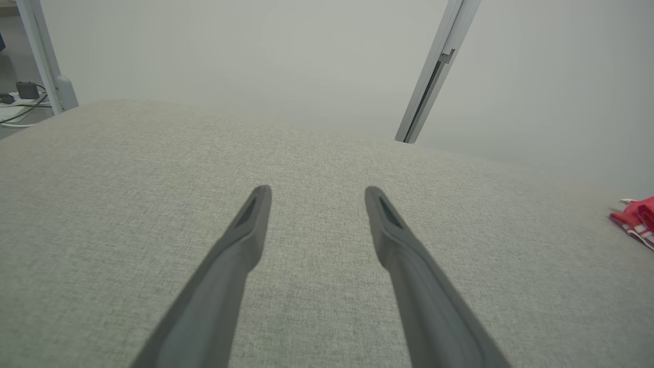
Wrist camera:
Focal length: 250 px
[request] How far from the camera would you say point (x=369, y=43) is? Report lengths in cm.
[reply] 60.0 centimeters
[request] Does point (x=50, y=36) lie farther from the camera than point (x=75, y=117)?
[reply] Yes
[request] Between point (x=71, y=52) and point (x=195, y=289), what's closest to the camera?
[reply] Point (x=195, y=289)
